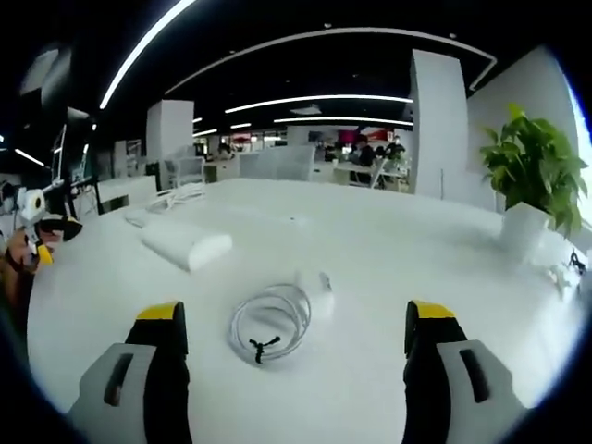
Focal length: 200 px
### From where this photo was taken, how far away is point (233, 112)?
Point (233, 112) lies at roughly 15.4ft from the camera.

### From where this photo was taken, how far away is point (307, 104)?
Point (307, 104) lies at roughly 13.8ft from the camera.

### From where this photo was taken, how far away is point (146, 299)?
Point (146, 299) lies at roughly 0.6ft from the camera.

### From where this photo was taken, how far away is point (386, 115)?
Point (386, 115) lies at roughly 11.7ft from the camera.

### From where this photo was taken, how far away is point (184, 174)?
Point (184, 174) lies at roughly 9.1ft from the camera.

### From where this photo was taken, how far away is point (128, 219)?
Point (128, 219) lies at roughly 1.4ft from the camera.

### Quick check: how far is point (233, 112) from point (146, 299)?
Going straight from point (233, 112) to point (146, 299) covers 18.9ft.

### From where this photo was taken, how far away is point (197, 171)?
The distance between the camera and point (197, 171) comes out to 9.5ft.

